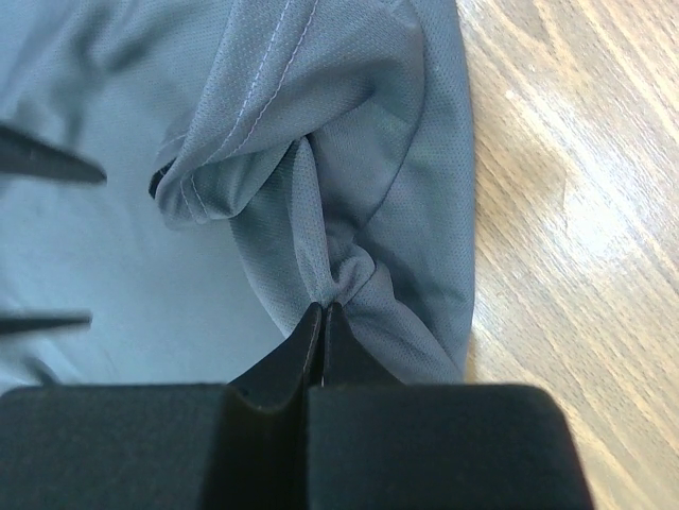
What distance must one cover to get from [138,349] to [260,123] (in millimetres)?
183

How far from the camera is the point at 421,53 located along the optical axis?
139 mm

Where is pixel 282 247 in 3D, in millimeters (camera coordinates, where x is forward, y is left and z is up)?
(182, 26, 4)

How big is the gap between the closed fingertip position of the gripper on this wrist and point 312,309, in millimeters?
13

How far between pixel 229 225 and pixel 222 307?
4.7 cm

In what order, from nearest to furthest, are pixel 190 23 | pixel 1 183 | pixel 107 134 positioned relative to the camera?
pixel 190 23 < pixel 107 134 < pixel 1 183

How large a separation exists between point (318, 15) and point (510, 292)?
13.0cm

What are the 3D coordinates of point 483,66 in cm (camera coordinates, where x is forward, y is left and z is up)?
(15.3, -5.2, 7.0)

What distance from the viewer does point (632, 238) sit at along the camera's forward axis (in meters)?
0.16

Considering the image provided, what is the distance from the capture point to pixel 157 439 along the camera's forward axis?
0.102 ft

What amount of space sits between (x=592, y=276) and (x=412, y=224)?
0.07 m

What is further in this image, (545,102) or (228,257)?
(228,257)

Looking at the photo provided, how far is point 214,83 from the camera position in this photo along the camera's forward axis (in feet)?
0.38

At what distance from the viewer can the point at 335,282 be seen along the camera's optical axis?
0.14 metres

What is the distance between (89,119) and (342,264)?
0.15 meters

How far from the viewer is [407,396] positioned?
33mm

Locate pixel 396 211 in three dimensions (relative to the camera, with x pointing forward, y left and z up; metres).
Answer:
(0.176, -0.023, 0.019)

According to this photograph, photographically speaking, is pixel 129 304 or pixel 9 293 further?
pixel 9 293

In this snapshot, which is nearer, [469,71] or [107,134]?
[469,71]

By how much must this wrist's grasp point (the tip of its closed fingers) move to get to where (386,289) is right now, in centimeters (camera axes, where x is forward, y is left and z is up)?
(1.3, -2.3, 0.7)

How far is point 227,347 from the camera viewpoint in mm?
231

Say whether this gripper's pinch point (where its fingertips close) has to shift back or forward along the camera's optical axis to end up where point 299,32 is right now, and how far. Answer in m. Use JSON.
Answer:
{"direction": "back", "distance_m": 0.033}

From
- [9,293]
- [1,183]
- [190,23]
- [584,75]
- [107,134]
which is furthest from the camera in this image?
[9,293]

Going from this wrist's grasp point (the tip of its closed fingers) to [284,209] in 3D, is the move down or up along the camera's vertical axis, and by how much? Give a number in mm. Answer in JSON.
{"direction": "up", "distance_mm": 40}

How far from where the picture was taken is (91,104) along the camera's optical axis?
0.669 ft

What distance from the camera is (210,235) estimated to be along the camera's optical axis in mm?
210
